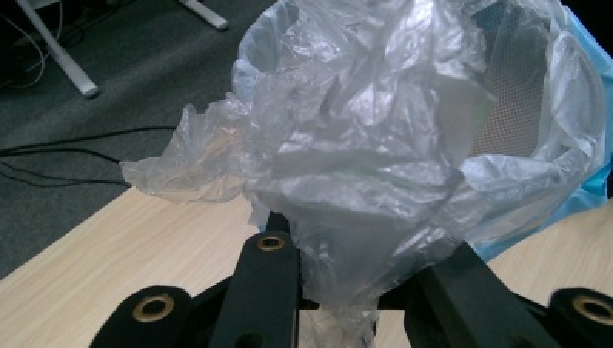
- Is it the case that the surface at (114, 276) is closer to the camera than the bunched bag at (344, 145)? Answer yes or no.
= No.
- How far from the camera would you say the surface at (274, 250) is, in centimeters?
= 7.3
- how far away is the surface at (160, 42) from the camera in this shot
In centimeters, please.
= 180.6
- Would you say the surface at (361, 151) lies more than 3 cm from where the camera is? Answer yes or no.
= Yes.
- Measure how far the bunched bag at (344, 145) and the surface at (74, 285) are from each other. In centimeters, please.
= 47.0
